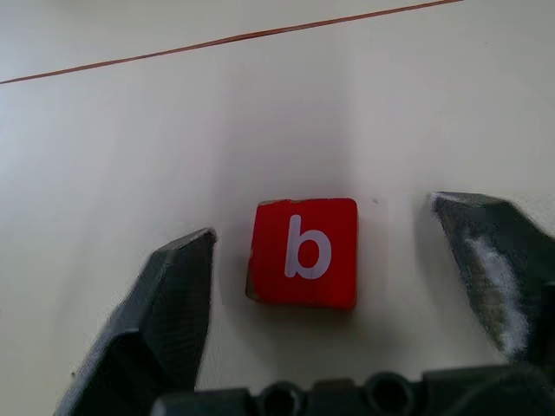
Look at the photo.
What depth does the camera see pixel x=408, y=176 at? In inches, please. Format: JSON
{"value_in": 4.3}
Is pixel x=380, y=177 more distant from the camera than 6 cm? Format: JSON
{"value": true}
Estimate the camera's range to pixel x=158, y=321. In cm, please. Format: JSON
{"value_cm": 6.7}
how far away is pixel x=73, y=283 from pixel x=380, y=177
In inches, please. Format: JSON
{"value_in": 4.6}
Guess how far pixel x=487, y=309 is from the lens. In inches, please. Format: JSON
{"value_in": 2.9}
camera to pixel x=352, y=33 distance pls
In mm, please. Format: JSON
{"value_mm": 143}
